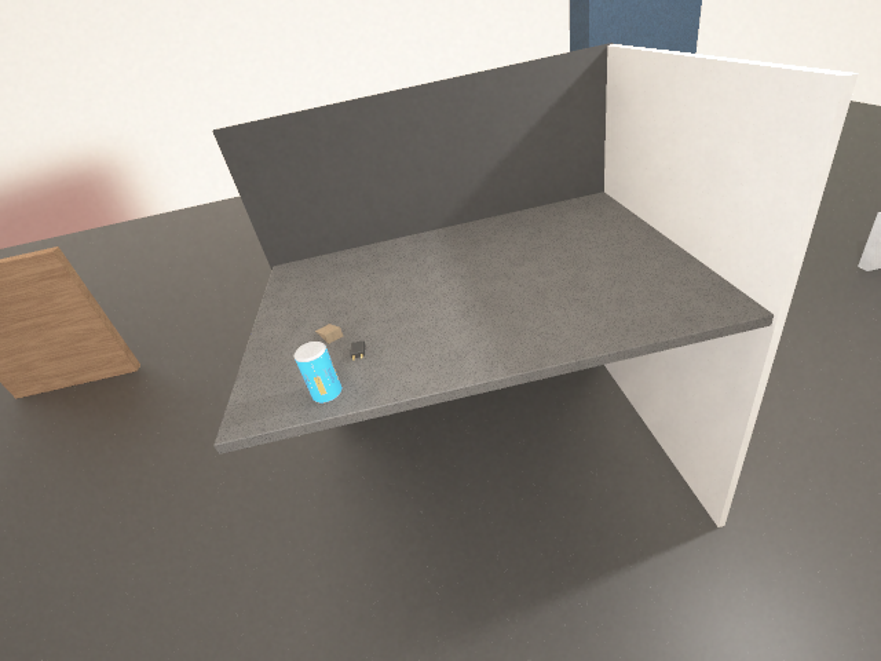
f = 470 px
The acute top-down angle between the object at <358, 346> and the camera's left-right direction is 83°.
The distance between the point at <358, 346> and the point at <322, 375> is 17.8cm.
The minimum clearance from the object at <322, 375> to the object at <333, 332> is 15.9cm.
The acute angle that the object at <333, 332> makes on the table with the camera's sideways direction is 54°.
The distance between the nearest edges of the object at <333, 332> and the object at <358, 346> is 6.6cm.
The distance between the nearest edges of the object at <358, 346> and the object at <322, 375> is 7.3cm.
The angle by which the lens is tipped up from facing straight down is 55°.
